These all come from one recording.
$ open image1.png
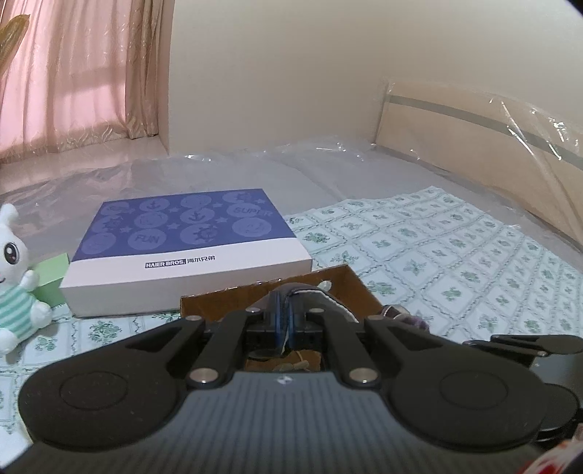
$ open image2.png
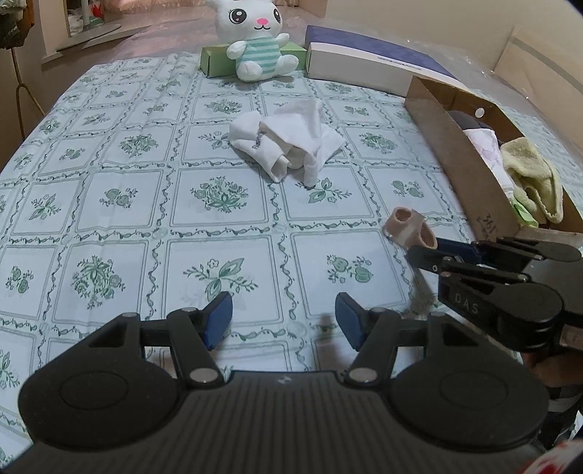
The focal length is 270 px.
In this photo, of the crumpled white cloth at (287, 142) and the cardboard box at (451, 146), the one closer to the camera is the crumpled white cloth.
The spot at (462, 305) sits 5.1 inches from the camera.
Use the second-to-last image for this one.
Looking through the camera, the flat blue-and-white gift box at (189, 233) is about 16.0 inches away.
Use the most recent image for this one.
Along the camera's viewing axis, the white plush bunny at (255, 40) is 14.0 inches out.
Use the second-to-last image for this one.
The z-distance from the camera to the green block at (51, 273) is 11.7 inches.
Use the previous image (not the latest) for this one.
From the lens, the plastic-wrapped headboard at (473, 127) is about 40.5 inches away.
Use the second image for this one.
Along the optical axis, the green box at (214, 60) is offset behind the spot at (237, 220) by 6.6 inches.
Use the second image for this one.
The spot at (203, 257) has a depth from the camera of 7.9 inches.
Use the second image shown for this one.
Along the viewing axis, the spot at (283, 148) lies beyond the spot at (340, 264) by 1.5 inches.
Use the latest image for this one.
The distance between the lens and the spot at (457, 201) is 11.1 inches.
